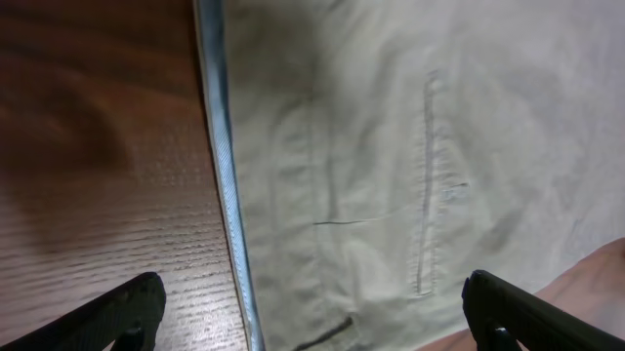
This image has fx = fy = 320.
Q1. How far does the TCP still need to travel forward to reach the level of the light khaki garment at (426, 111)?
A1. 12.9 cm in the pointing direction.

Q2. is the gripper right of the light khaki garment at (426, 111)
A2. No.

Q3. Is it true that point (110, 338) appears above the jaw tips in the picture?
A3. No.

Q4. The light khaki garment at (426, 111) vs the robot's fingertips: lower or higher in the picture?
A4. The light khaki garment at (426, 111) is higher in the picture.

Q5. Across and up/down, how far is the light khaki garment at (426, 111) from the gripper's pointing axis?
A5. Go 7.1 cm right and 2.0 cm up.

